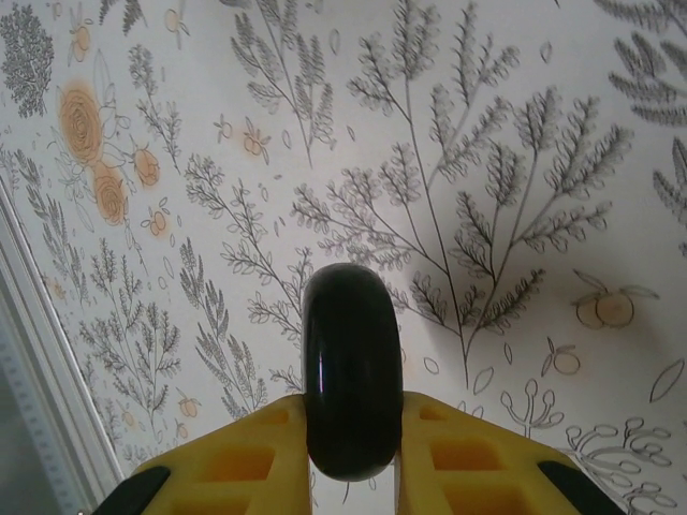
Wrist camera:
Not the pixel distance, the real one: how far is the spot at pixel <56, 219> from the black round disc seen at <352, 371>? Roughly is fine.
around 257 mm
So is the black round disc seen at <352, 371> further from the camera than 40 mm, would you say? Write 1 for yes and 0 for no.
1
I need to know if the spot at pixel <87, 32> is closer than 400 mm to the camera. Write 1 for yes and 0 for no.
1
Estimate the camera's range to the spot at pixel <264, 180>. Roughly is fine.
around 163 mm
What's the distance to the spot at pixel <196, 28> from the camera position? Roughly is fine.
around 164 mm
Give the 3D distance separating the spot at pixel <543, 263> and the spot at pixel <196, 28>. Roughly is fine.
around 154 mm
